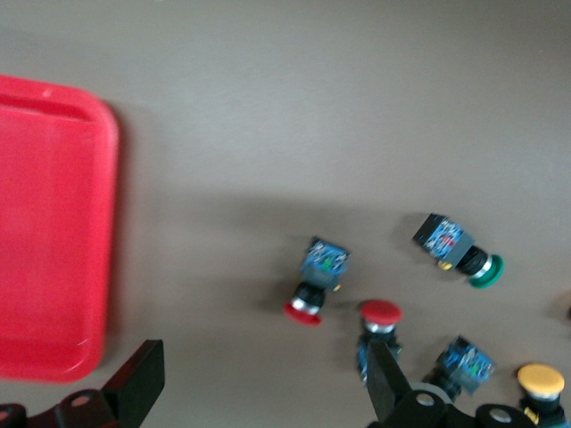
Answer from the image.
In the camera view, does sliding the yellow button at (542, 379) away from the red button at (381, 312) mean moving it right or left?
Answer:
Right
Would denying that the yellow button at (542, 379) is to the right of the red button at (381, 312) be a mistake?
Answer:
Yes
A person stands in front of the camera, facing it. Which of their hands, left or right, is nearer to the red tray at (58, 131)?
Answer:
Right
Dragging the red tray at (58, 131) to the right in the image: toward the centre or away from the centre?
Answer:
Toward the centre
